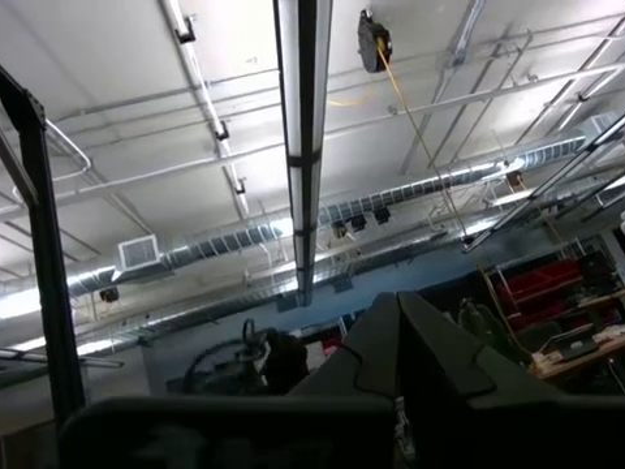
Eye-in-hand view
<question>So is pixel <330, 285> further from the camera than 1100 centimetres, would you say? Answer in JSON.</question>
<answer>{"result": false}</answer>
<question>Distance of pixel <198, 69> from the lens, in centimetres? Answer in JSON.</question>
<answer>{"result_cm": 250.5}</answer>
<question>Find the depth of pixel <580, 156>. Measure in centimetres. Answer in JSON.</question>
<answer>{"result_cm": 422.7}</answer>
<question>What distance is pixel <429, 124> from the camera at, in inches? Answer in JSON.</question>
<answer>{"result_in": 141.8}</answer>
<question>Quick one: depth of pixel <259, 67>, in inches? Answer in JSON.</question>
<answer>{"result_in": 102.8}</answer>
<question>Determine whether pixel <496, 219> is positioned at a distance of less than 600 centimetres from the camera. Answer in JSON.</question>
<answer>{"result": true}</answer>
